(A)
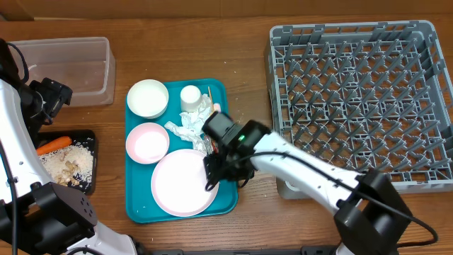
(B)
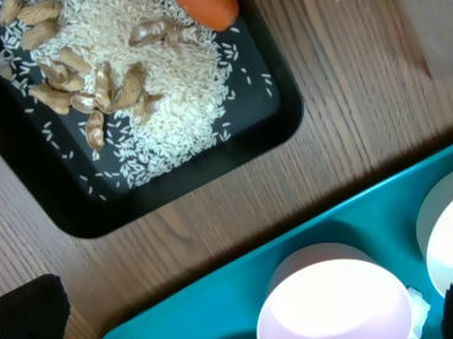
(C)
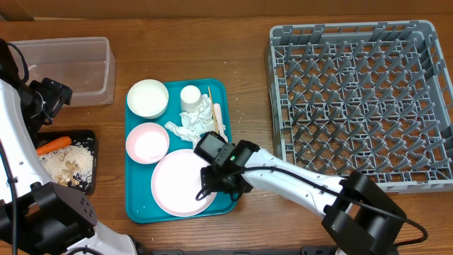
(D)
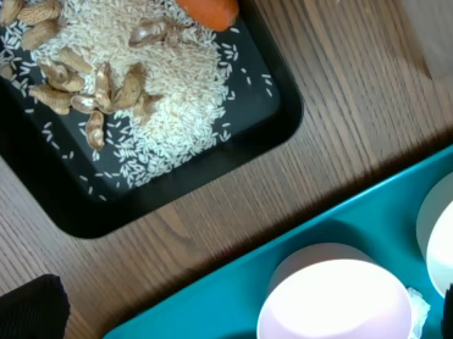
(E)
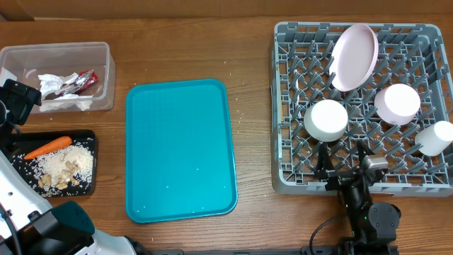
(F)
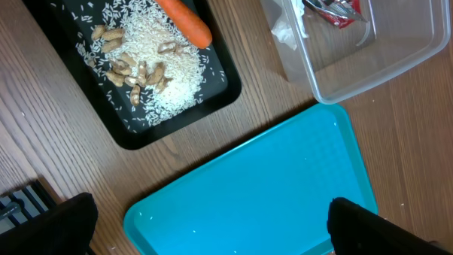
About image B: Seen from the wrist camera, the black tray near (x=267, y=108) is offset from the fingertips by 0.9 cm right.
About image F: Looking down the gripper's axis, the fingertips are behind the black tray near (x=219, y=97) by 27.2 cm.
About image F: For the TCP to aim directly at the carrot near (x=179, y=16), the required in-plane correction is 4.3 cm left and 5.5 cm up.
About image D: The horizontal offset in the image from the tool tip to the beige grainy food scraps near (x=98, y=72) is 10.6 cm left.
